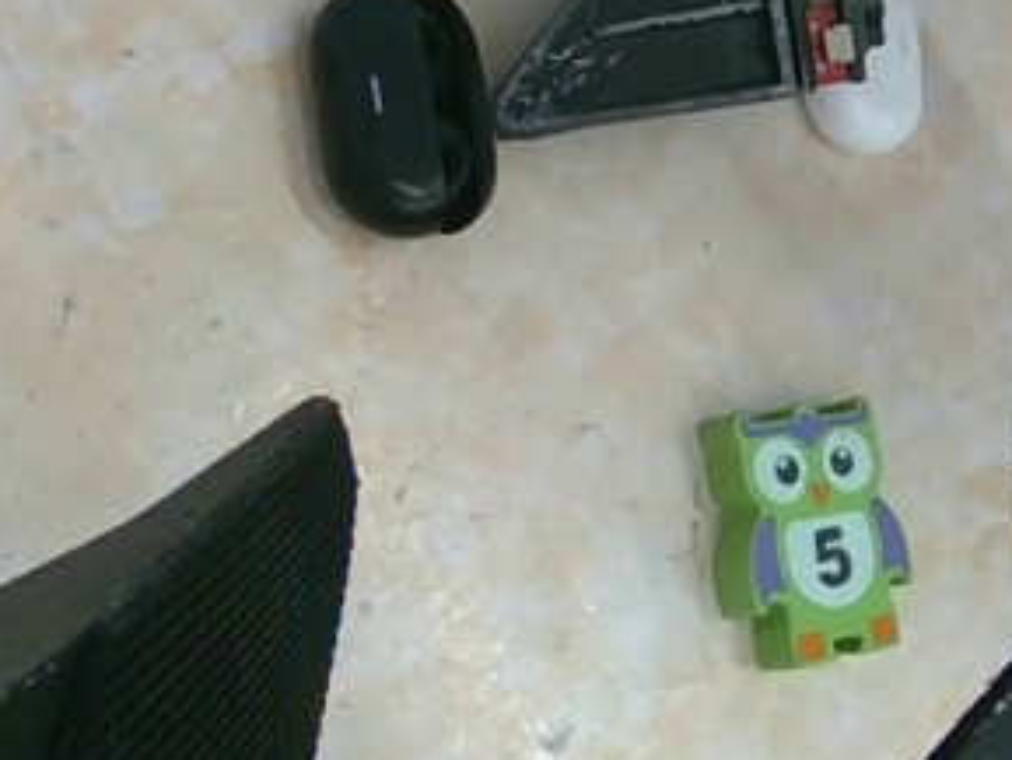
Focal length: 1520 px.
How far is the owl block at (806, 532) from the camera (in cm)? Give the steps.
Real size ≈ 6.9 cm
Edges: (791, 407), (823, 664)
Size in pixels = √((823 − 791)² + (664 − 407)²) = 259 px
Distance from the camera = focal length × real size ÷ size in pixels = 1520 × 6.9 ÷ 259 = 40.5 cm
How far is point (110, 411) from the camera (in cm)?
34.3
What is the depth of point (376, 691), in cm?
35.8
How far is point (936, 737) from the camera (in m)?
0.44
